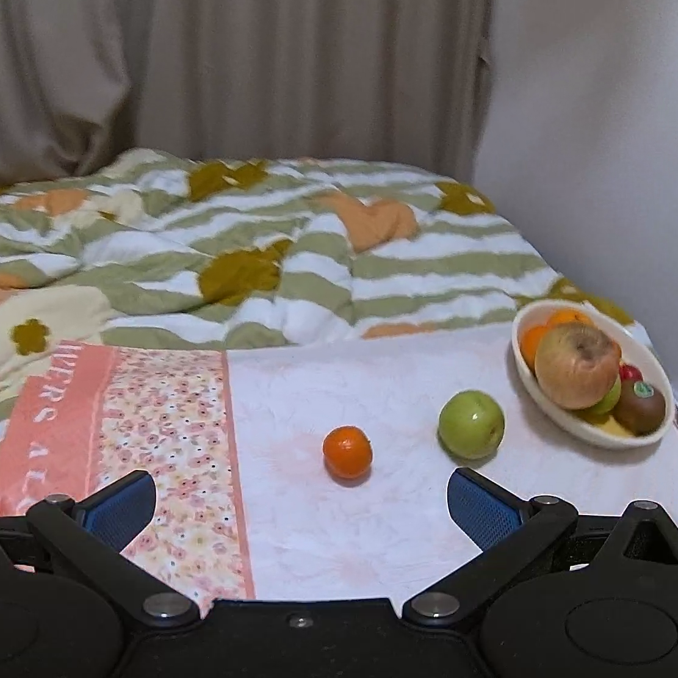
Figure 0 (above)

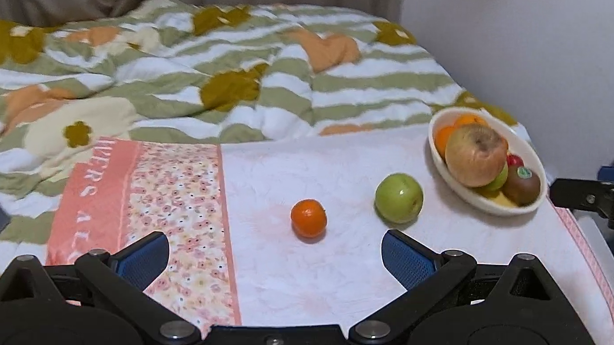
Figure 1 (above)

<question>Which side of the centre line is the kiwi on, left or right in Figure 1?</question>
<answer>right</answer>
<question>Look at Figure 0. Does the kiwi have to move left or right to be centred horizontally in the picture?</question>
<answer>left</answer>
